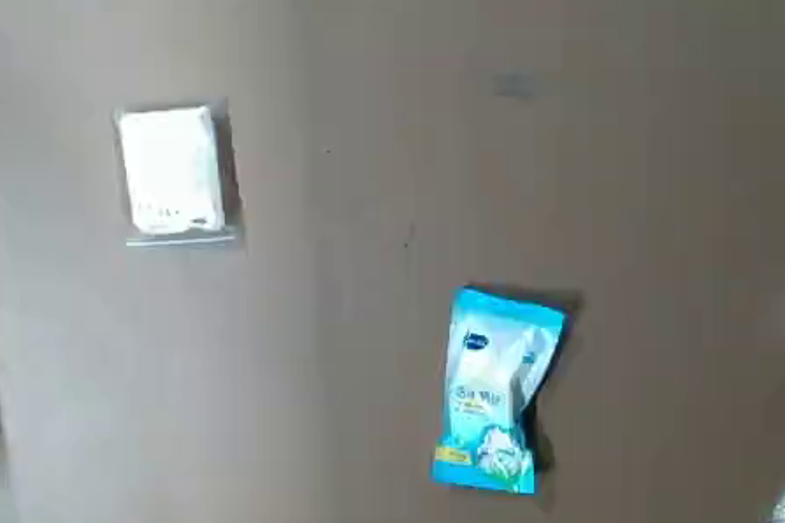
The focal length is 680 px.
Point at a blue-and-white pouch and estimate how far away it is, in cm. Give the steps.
Position in the image: (496, 390)
Endpoints: (489, 488), (512, 291)
Size in the image = √((512 − 489)² + (488 − 291)²) = 198 px
Physical size ≈ 17.6 cm
Depth = focal length × physical size ÷ size in the image = 680 × 17.6 ÷ 198 = 60.4 cm
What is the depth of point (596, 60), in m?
0.552
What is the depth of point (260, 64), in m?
0.561
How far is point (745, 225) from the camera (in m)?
0.572
